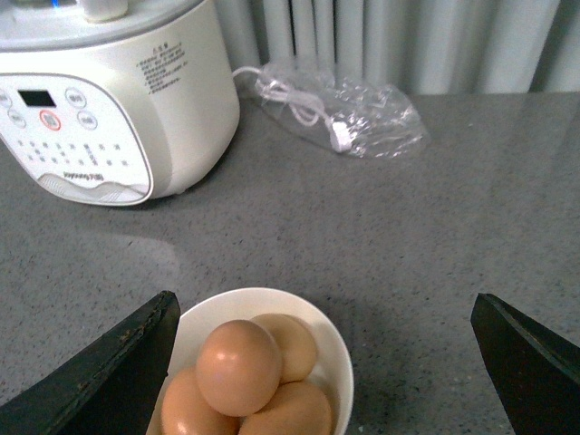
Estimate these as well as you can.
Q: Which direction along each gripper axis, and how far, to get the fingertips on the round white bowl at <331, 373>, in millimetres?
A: Right 15 mm, down 111 mm and forward 61 mm
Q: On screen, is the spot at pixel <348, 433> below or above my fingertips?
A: Below
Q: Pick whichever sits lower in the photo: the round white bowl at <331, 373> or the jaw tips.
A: The round white bowl at <331, 373>
